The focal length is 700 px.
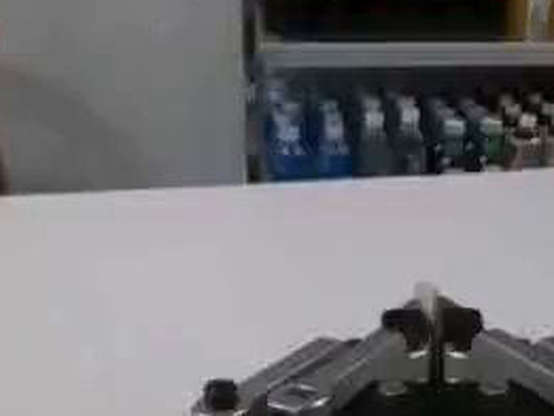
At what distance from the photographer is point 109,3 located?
1.666 m

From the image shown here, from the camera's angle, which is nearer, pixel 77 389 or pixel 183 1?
pixel 77 389

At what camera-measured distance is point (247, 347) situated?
1.028ft

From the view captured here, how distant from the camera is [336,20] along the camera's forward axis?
1169 mm

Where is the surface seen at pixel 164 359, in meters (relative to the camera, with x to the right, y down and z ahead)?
(-0.045, 0.062, 0.307)

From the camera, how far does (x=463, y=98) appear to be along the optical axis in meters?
1.355

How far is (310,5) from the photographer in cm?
115.8

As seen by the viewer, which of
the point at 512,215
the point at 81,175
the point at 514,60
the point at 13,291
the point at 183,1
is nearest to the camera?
the point at 13,291

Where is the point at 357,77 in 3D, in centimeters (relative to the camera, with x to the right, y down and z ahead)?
(16.5, -26.4, 139.4)

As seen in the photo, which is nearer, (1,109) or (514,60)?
(514,60)

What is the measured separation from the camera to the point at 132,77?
174.4 centimetres

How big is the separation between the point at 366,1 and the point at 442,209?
0.808 meters

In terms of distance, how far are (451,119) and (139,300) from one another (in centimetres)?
101.0

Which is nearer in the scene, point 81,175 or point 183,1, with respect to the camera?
point 183,1

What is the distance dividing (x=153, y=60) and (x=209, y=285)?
144.3cm

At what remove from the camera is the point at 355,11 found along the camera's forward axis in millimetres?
1166

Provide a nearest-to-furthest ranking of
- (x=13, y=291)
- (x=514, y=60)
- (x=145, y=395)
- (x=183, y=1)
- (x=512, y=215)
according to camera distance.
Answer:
(x=145, y=395), (x=13, y=291), (x=512, y=215), (x=514, y=60), (x=183, y=1)

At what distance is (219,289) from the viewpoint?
355 mm

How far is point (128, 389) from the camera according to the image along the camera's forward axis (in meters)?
0.292

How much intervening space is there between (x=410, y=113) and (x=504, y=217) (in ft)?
2.761

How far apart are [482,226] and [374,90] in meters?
1.006

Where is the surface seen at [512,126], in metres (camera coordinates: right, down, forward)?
(0.447, -0.154, 1.273)

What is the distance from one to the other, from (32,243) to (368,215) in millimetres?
186
